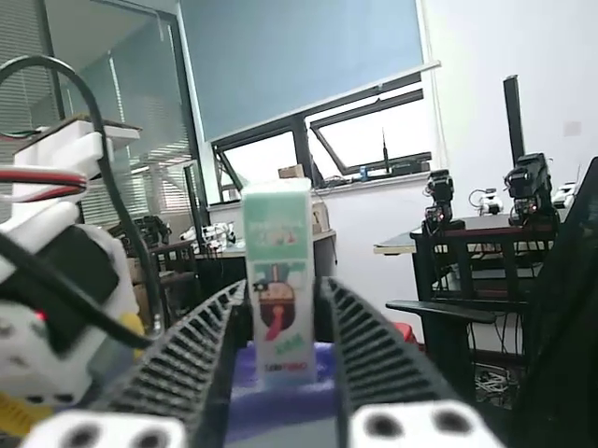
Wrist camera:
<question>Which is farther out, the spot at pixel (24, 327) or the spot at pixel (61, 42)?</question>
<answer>The spot at pixel (61, 42).</answer>
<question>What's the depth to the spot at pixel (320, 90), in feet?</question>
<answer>8.5 ft.</answer>
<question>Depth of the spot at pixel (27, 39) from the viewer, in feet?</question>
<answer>8.2 ft.</answer>
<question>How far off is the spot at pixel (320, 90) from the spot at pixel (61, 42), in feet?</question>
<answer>5.5 ft.</answer>
